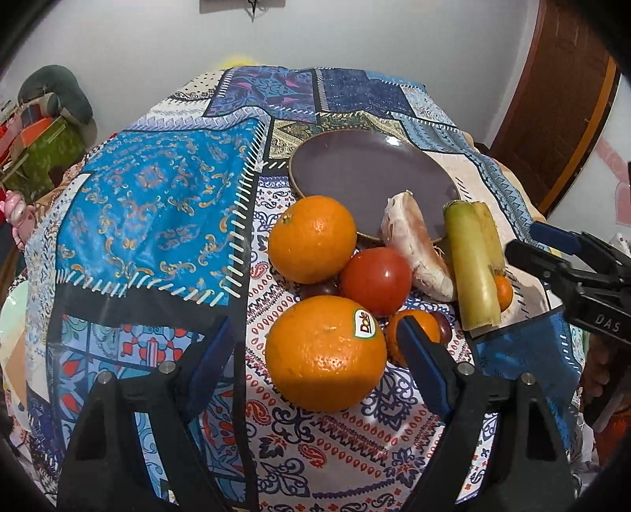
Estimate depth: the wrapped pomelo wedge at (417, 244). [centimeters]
Close to 17 cm.
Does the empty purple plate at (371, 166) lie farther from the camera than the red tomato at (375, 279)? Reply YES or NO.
YES
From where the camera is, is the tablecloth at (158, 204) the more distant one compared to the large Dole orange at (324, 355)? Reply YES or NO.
YES
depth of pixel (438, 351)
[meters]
Maybe 0.08 m.
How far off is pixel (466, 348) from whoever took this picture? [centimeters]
Roughly 15 cm.
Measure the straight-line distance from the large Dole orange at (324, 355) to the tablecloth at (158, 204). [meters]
It's about 0.20 m.
